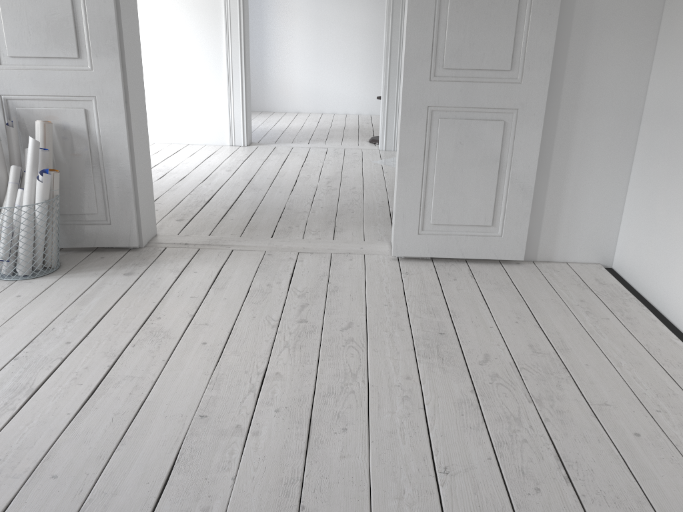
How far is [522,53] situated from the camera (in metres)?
2.65

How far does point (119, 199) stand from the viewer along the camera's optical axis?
2940 mm

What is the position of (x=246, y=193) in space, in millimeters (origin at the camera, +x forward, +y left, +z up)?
(4221, 678, 435)

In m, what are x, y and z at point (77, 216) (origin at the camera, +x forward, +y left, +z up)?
(2.95, 1.32, 0.19)

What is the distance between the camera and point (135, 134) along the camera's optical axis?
2933 millimetres

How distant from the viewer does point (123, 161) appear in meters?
2.88

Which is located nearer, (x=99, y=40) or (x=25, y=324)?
(x=25, y=324)

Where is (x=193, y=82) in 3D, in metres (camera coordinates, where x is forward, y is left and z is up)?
(5.74, 1.44, 1.67)

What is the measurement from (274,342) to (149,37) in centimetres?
445

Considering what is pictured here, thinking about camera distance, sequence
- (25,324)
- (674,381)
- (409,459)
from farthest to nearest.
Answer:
(25,324)
(674,381)
(409,459)

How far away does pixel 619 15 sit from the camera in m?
2.65

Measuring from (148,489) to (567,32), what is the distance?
2.50 meters

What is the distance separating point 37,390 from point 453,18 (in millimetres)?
2197

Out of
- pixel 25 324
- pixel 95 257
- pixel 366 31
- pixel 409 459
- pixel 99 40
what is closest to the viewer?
pixel 409 459

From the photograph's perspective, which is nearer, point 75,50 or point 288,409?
point 288,409

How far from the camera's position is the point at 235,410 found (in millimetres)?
1785

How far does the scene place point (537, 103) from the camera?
8.93 feet

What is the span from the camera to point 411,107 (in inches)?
108

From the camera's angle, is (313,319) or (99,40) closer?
(313,319)

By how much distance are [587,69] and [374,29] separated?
5.88 meters

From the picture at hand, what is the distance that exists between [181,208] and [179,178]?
2.76 feet

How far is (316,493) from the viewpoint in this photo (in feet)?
4.83

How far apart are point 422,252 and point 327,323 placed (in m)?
0.85
